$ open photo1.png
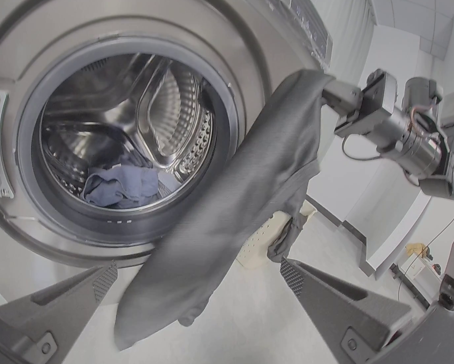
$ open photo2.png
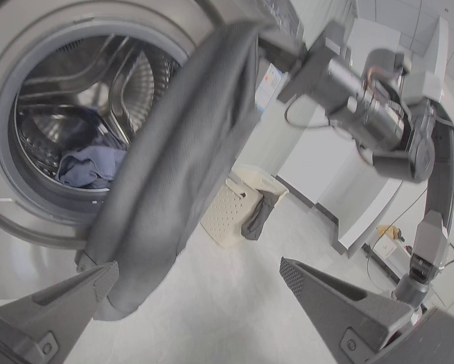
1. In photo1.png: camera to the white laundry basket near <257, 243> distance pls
Close to 28.3 in.
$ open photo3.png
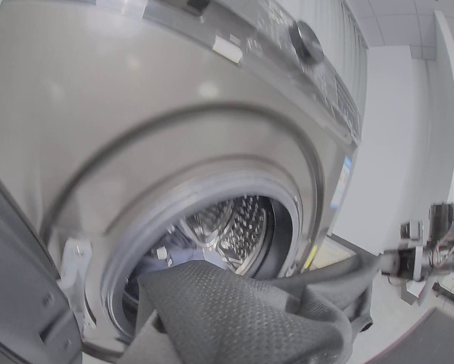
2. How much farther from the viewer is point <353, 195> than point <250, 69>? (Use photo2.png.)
Just about 80.2 in.
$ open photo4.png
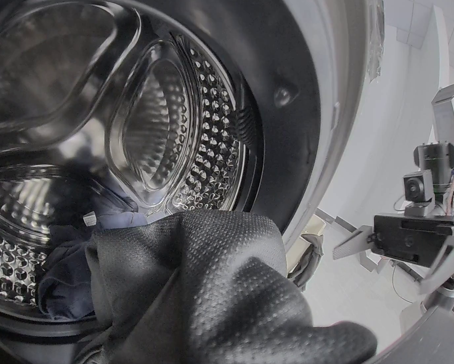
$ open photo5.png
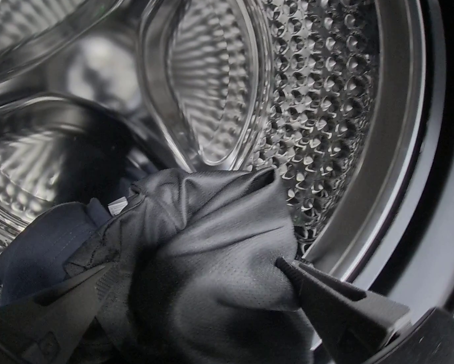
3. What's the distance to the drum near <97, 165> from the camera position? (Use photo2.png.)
The depth is 10.8 in.
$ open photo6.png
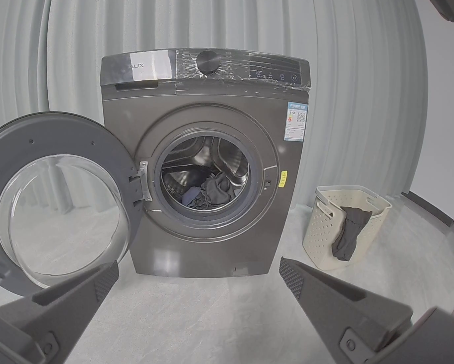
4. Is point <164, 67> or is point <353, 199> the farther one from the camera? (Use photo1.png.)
Point <353, 199> is the more distant one.
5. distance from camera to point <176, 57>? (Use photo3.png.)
It's 4.1 in away.
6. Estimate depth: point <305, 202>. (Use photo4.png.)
Depth: 5.7 in.
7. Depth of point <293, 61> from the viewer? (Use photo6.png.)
Close to 16.0 in.
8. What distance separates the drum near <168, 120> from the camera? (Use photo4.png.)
Looks like 13.8 in.
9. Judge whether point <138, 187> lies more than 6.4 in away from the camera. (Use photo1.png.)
Yes.
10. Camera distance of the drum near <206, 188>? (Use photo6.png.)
It's roughly 26.8 in from the lens.
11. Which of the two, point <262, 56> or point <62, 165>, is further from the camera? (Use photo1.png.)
My answer is point <62, 165>.
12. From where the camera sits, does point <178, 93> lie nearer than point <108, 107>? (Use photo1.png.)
No.
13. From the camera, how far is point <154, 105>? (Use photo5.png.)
It's 6.9 in away.
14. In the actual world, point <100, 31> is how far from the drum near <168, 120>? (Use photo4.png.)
They're about 8.7 in apart.
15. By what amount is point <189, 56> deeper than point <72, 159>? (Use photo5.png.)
It's 1.3 in deeper.
